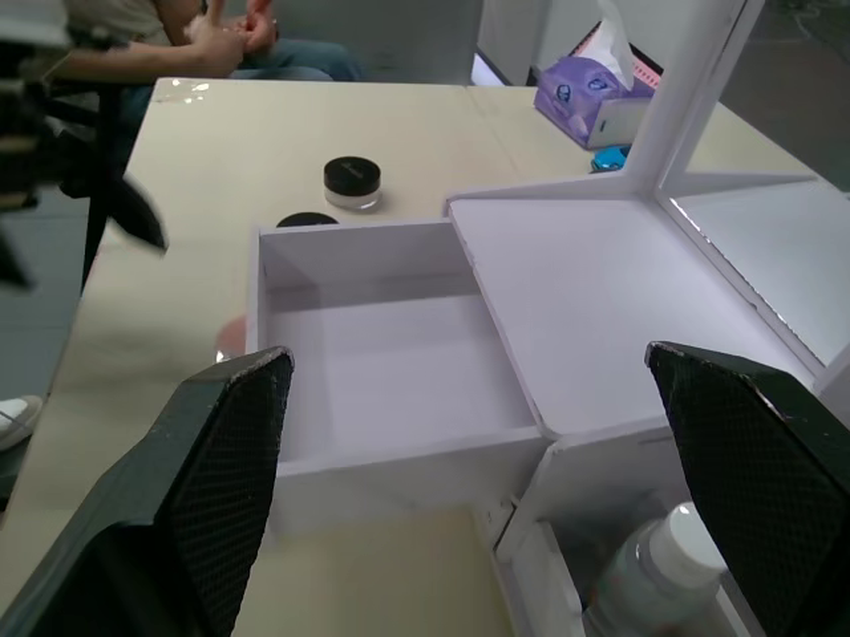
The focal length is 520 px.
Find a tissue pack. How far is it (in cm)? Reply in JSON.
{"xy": [579, 96], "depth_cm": 61.1}
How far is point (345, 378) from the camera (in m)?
0.248
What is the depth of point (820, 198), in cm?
32.1
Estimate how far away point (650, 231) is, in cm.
28.8
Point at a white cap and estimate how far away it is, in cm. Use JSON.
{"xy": [685, 556], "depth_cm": 17.0}
